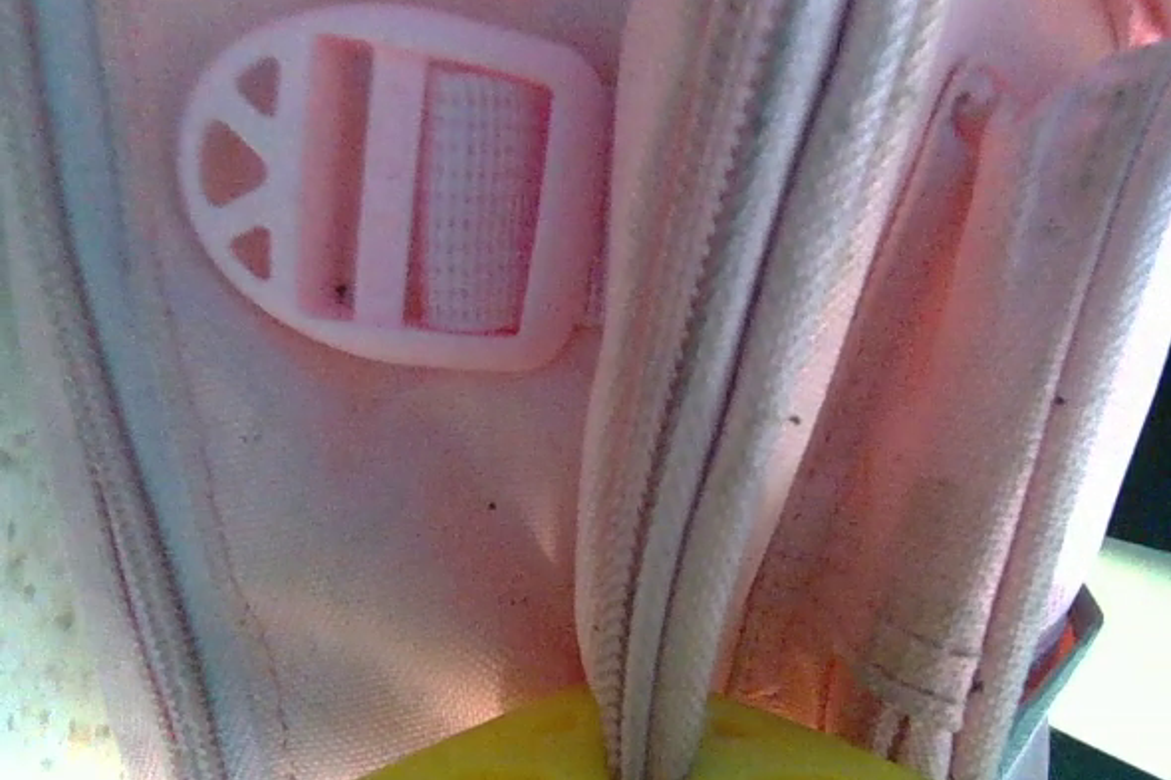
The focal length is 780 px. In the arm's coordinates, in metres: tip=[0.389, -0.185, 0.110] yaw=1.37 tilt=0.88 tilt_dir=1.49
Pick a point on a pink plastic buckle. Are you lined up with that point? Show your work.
Pink plastic buckle: at (393, 169)
Going straight down, the gripper lands at: (558, 677)
Offset right in the image ≈ -0.010 m
Offset up in the image ≈ 0.063 m
Image right, in the arm's axes = (cos(yaw), sin(yaw)) = (cos(1.37), sin(1.37)) = (0.199, 0.980)
Image up, in the arm's axes = (-sin(yaw), cos(yaw)) = (-0.980, 0.199)
Move = offset right × image right + offset up × image up = -0.010 × (0.199, 0.980) + 0.063 × (-0.980, 0.199) = (-0.064, 0.003) m
Target = tip + move = (0.389, -0.185) + (-0.064, 0.003) = (0.325, -0.182) m
Distance to move = √((-0.064)² + 0.003²) = 0.064 m
Lined up (within 0.02 m)? 0.064 ≥ 0.02, so no
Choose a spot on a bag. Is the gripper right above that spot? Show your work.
Bag: at (725, 358)
Going straight down, the gripper lands at: (558, 677)
Offset right in the image ≈ -0.003 m
Offset up in the image ≈ 0.048 m
Image right, in the arm's axes = (cos(yaw), sin(yaw)) = (cos(1.37), sin(1.37)) = (0.199, 0.980)
Image up, in the arm's axes = (-sin(yaw), cos(yaw)) = (-0.980, 0.199)
Move = offset right × image right + offset up × image up = -0.003 × (0.199, 0.980) + 0.048 × (-0.980, 0.199) = (-0.048, 0.007) m
Target = tip + move = (0.389, -0.185) + (-0.048, 0.007) = (0.341, -0.178) m
Distance to move = √((-0.048)² + 0.007²) = 0.049 m
Lined up (within 0.02 m)? 0.049 ≥ 0.02, so no
